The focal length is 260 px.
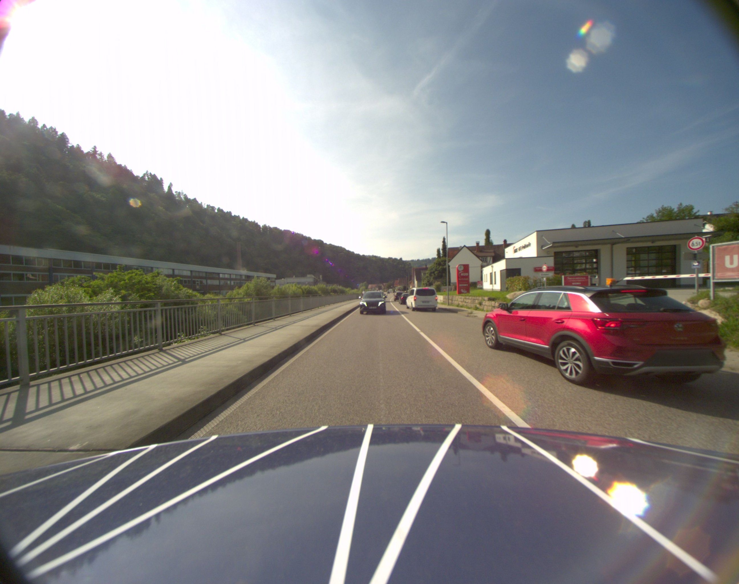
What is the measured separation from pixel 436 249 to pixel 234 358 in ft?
258

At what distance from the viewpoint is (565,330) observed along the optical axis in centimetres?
411

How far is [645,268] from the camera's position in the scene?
96.7 feet

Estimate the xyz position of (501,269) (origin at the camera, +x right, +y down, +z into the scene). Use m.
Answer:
(13.63, -2.62, 27.16)

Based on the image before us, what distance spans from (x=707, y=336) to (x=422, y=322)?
36.9 feet

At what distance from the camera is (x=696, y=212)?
45937mm

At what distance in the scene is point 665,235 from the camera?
24.1 metres

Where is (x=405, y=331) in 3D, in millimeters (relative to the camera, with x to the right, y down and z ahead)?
(1469, 1532, 10948)

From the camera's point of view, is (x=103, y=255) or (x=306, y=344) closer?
(x=306, y=344)

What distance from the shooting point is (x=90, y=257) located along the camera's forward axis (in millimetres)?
47526

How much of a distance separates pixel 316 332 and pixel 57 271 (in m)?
60.1

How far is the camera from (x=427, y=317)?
666 inches

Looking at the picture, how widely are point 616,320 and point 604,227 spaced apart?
30.1m

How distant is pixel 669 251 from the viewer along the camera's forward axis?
26065 millimetres

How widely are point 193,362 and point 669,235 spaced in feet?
122

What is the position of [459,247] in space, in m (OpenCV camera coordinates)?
(20.56, -11.10, 60.48)

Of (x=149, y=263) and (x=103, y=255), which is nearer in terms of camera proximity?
(x=103, y=255)

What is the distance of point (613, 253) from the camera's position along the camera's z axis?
82.2 feet

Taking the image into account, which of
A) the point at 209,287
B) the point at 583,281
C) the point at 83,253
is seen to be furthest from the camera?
the point at 209,287

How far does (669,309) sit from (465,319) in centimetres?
1237

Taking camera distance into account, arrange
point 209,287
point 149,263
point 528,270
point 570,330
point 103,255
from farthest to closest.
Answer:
1. point 209,287
2. point 149,263
3. point 103,255
4. point 528,270
5. point 570,330

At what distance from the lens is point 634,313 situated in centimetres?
325

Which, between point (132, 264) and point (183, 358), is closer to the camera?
point (183, 358)
